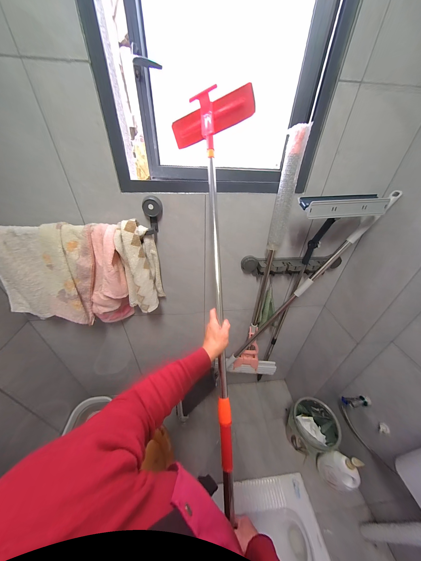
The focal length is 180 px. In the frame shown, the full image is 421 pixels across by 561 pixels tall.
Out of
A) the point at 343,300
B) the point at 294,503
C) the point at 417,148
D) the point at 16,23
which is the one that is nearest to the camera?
the point at 16,23

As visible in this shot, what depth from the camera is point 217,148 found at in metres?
0.616

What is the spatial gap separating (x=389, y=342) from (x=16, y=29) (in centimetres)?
156.5

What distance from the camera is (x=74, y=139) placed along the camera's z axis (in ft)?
1.619

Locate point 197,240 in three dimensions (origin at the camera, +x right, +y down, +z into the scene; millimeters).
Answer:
(-48, -153, 677)

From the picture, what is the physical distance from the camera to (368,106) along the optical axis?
19.84 inches

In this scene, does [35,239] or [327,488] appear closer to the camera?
[35,239]

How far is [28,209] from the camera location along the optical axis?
2.195 ft

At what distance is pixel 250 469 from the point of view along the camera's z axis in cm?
108.7

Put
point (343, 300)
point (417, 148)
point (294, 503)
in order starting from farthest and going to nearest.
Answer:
point (294, 503) > point (343, 300) > point (417, 148)

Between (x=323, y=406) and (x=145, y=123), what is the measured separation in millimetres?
1723

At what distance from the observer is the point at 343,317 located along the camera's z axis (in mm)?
855

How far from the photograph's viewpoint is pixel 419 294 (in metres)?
0.630

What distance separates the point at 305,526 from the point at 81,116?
202.6 centimetres

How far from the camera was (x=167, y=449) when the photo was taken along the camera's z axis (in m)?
0.963

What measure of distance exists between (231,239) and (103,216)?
45.6 centimetres

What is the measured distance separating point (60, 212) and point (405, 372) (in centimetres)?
163.8

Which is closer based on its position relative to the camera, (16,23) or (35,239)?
(16,23)

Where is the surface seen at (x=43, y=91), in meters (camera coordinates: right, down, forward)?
(-0.408, -0.462, 0.436)

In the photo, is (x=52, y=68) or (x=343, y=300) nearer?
(x=52, y=68)

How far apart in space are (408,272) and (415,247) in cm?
7.9

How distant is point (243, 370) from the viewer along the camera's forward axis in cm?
116.4

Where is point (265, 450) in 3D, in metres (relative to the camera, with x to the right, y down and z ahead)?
(0.367, 1.131, 1.187)
